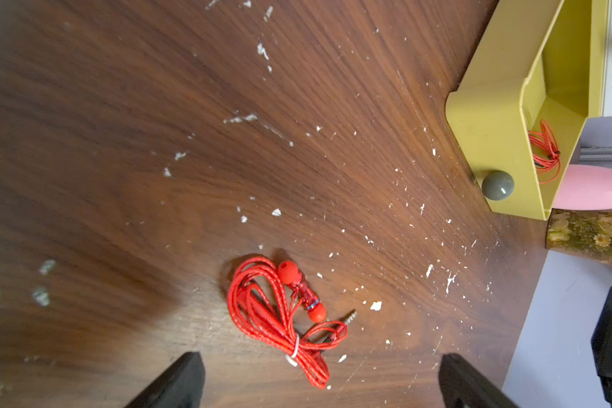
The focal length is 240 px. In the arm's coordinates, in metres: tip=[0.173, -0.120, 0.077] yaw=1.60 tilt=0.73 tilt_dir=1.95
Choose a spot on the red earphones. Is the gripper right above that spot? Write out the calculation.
Red earphones: pixel (277, 314)
Spot straight below the gripper: (265, 299)
Offset right in the image ≈ 0.007 m
Offset up in the image ≈ -0.013 m
Image right, in the arm's axes = (cos(yaw), sin(yaw)) = (cos(1.60), sin(1.60)) = (-0.029, 1.000)
Image up, in the arm's axes = (-sin(yaw), cos(yaw)) = (-1.000, -0.029)
Move = offset right × image right + offset up × image up = 0.007 × (-0.029, 1.000) + (-0.013) × (-1.000, -0.029) = (0.013, 0.007) m
New position = tip + move = (0.173, -0.120) + (0.013, 0.007) = (0.186, -0.113) m
Length of the move = √(0.013² + 0.007²) = 0.015 m
Lined up (within 0.02 m)? 0.015 < 0.02, so yes
